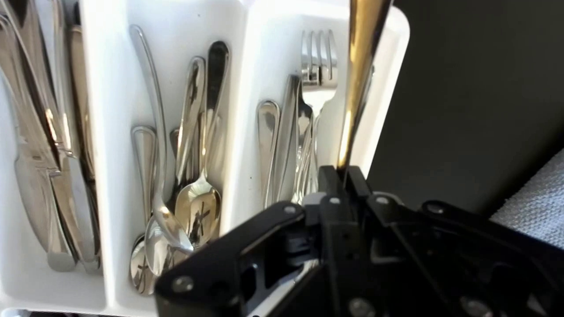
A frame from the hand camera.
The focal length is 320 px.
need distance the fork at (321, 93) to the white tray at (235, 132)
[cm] Approximately 7.0 centimetres.
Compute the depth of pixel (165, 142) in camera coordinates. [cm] Close to 25.8 centimetres.
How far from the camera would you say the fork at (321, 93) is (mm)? I'd say 239 millimetres.
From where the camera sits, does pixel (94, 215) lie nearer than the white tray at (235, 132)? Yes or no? no
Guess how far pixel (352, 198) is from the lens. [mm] 149 millimetres.
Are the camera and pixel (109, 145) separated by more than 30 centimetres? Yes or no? no
